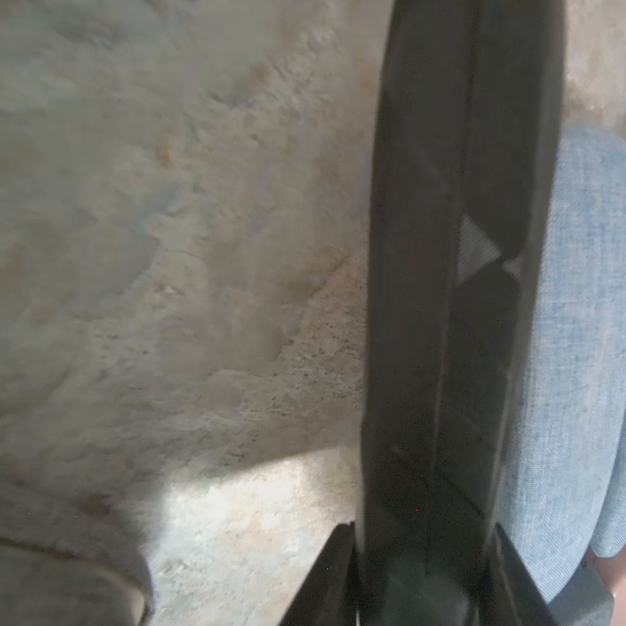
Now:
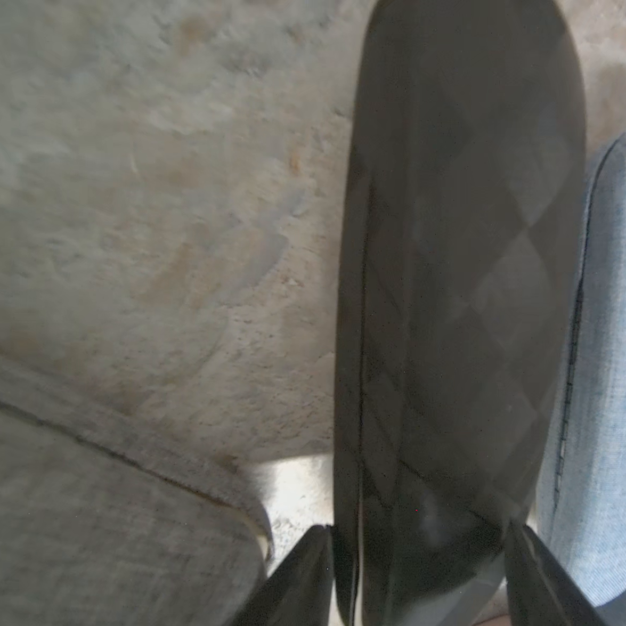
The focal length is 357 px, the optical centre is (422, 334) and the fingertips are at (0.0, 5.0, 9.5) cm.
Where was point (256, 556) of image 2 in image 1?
[115, 618]
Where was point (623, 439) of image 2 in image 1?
[545, 448]
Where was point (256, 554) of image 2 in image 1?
[116, 616]
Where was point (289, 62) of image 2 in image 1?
[149, 35]
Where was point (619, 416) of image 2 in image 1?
[541, 425]
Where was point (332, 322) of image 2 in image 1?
[224, 334]
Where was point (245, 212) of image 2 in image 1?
[100, 208]
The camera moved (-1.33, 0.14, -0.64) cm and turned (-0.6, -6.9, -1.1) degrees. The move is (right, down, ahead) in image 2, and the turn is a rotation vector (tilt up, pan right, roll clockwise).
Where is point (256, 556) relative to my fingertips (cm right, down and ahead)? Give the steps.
Same point in image 1: (115, 618)
Lens distortion: small
Corrected for the turn = (115, 618) rotated by (0.6, 6.9, 1.1) degrees = (180, 582)
Shift in x = 180 - 256 = -76 px
Pixels from centre = 180 - 422 = -242 px
Depth = (focal length × move right - pixels from centre × move ahead) / shift = (357 × (-1.33) - (-242) × (-0.64)) / (-76) = (-474.81 - 154.88) / (-76) = -629.69 / (-76) = 8.3 cm
Right of the camera ≈ -3.8 cm
Down from the camera ≈ 4.8 cm
From the fingertips = (right, down, depth) - fingertips = (-3.8, 4.8, 8.3) - (0.0, 5.0, 9.5) = (-3.8, -0.2, -1.2) cm
Would closing now pinch that exact spot? maybe
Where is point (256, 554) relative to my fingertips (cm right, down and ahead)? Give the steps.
Same point in image 1: (116, 616)
Lens distortion: small
Corrected for the turn = (116, 616) rotated by (0.6, 6.9, 1.1) degrees = (181, 581)
Shift in x = 181 - 256 = -75 px
Pixels from centre = 181 - 422 = -241 px
Depth = (focal length × move right - pixels from centre × move ahead) / shift = (357 × (-1.33) - (-241) × (-0.64)) / (-75) = (-474.81 - 154.24) / (-75) = -629.05 / (-75) = 8.4 cm
Right of the camera ≈ -3.9 cm
Down from the camera ≈ 4.8 cm
From the fingertips = (right, down, depth) - fingertips = (-3.9, 4.8, 8.4) - (0.0, 5.0, 9.5) = (-3.9, -0.2, -1.1) cm
Would closing now pinch that exact spot? maybe
